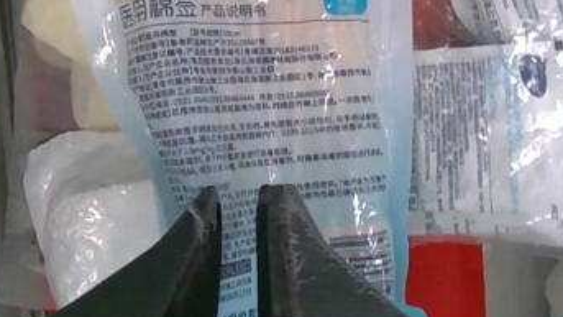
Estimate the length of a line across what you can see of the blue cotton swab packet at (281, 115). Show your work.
Actual size ≈ 7.4 cm
Edge pixels: (123, 131), (412, 102)
Apparent size = √((412 − 123)² + (131 − 102)²) = 290 px
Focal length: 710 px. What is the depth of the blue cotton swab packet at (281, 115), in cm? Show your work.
Depth = focal length × actual size / apparent size = 710 × 7.4 / 290 = 18.1 cm
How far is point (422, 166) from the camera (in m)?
0.193
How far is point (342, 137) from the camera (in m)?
0.177
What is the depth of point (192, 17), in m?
0.169
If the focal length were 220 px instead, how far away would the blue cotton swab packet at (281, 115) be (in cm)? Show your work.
Depth = focal length × actual size / apparent size = 220 × 7.4 / 290 = 5.6 cm
